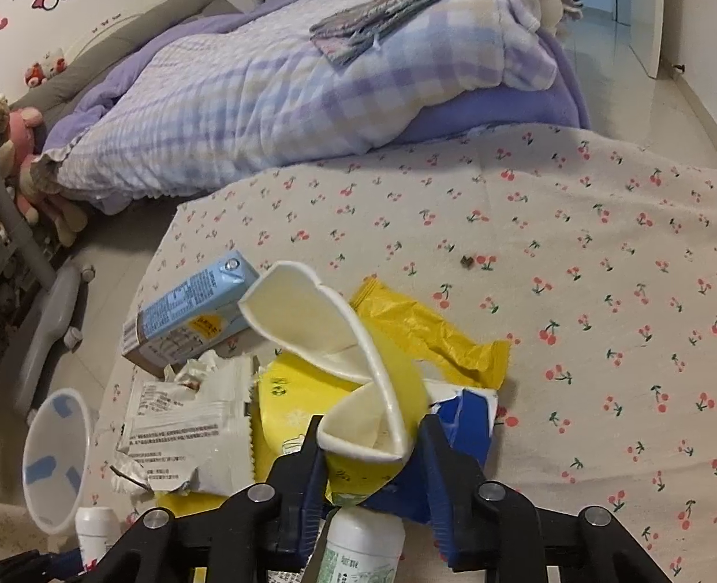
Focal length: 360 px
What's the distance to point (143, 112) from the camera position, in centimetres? 59.1
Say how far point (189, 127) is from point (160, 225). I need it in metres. 0.701
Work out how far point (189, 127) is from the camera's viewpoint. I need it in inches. 19.7
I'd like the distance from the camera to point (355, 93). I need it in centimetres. 28.8
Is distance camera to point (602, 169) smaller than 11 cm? nope
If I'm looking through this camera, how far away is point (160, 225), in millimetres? 1076
